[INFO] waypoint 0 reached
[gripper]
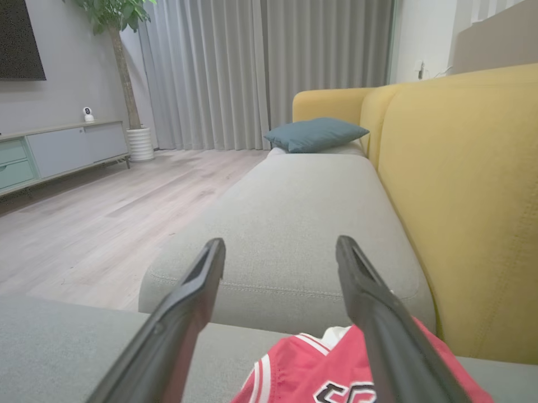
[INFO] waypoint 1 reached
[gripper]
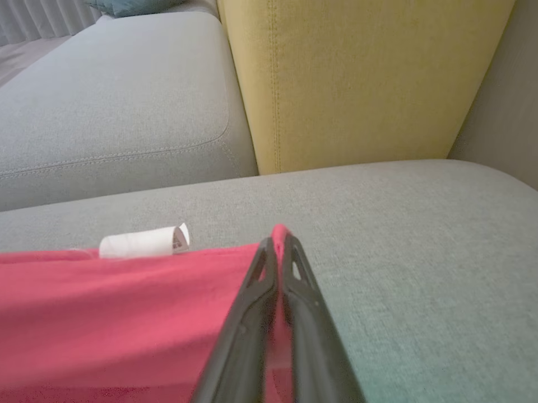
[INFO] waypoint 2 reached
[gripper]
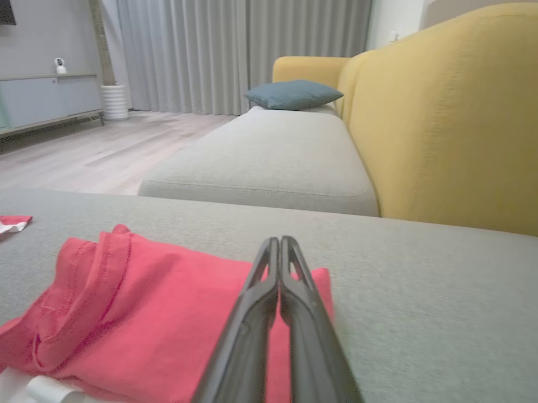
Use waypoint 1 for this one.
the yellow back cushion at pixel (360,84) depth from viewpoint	33 centimetres
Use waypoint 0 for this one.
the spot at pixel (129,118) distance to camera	320 centimetres
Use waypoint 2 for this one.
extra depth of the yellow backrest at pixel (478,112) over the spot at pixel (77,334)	26 centimetres
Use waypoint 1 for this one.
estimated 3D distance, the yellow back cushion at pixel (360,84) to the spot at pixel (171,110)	30 centimetres
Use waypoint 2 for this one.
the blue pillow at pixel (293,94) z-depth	161 centimetres
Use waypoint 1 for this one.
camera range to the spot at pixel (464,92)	36 centimetres
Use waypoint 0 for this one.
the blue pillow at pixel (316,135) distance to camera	151 centimetres
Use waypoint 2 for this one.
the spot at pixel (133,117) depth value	343 centimetres
